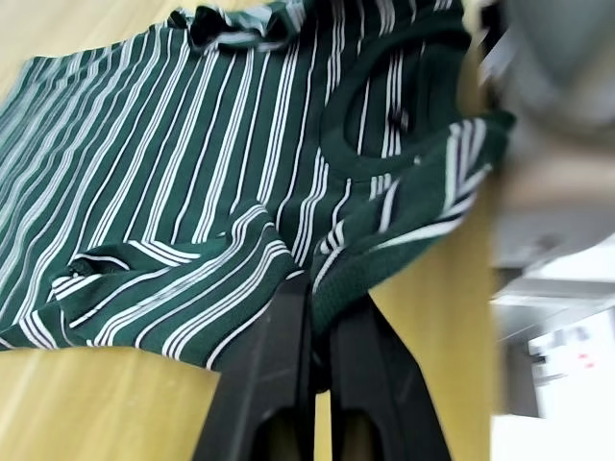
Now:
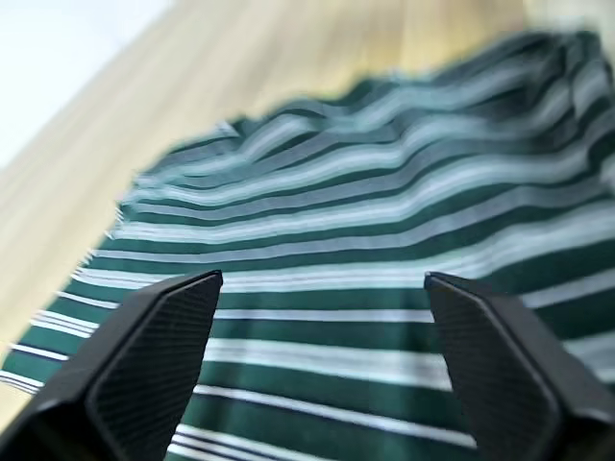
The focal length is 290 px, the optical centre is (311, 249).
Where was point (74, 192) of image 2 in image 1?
out of view
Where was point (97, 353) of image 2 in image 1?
on the gripper
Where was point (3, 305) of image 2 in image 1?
out of view
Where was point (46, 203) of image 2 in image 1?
out of view
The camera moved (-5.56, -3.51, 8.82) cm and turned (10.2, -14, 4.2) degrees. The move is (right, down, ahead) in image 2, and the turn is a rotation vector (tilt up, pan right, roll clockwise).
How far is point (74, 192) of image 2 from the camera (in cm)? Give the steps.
Same point in image 1: out of view, so can't triangulate
Depth ≈ 37.4 cm
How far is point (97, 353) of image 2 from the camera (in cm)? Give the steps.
Same point in image 1: it moves with the camera, so can't triangulate
Depth ≈ 5.5 cm
